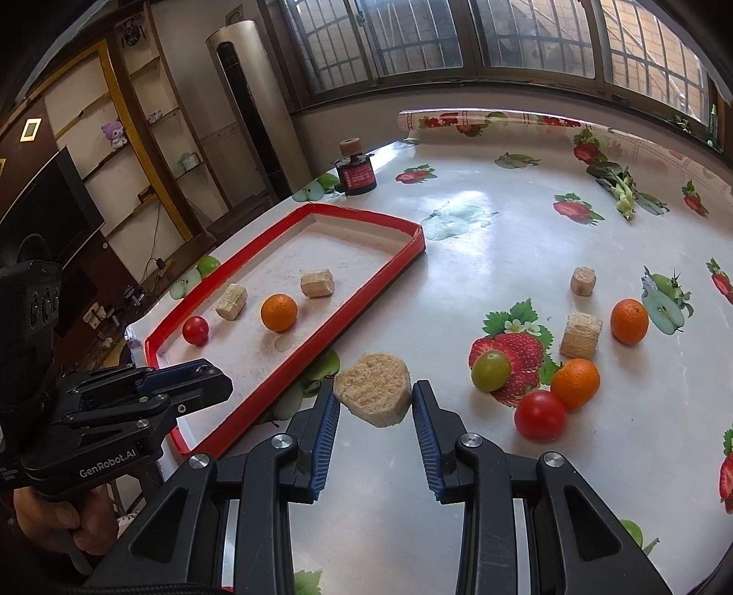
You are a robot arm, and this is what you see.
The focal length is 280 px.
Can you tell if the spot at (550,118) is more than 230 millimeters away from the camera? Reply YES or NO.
YES

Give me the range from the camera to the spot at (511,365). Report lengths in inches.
6.6 inches

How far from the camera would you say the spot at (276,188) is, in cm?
184.3 centimeters

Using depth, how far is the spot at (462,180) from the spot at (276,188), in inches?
72.3 inches

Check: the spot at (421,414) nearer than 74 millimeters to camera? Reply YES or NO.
NO

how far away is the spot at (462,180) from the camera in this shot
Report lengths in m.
0.390 meters

